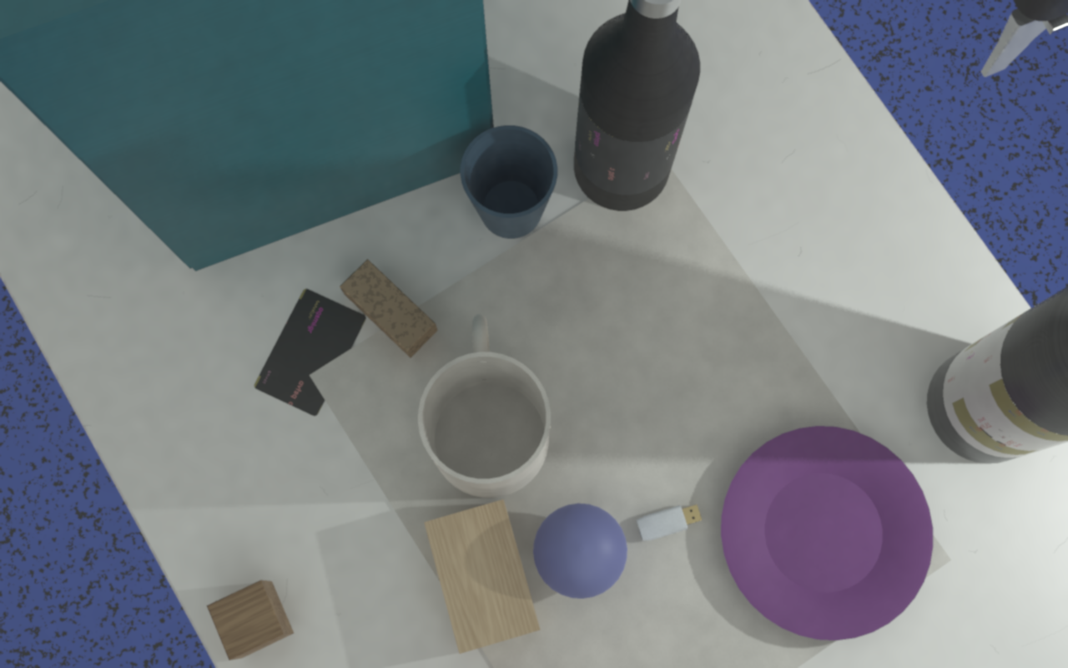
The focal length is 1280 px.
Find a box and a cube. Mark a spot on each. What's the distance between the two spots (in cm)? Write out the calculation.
Box: at (389, 308), depth ≈ 94.7 cm
Cube: at (249, 619), depth ≈ 88.7 cm
Offset across the image ≈ 23.6 cm
Depth offset = 94.7 - 88.7 = 6.0 cm
Straight-line distance = √(offset across the image² + depth offset²) = √(23.6² + 6.0²) = 24.4 cm
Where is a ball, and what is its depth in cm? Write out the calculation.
Position in the image: (580, 550)
Opposite edges: (580, 503), (580, 598)
Size in pixels = 598 - 503 = 95 px
Real size ≈ 6.5 cm
Depth = focal length · real size / size in pixels = 1280 · 6.5 / 95 = 87.6 cm
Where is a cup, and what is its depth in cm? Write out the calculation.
Position in the image: (509, 179)
Opposite edges: (484, 131), (538, 221)
Size in pixels = √((538 - 484)² + (221 - 131)²) = 105 px
Real size ≈ 7.5 cm
Depth = focal length · real size / size in pixels = 1280 · 7.5 / 105 = 91.4 cm
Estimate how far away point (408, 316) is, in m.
0.945
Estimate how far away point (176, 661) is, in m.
1.658
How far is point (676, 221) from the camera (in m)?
0.989
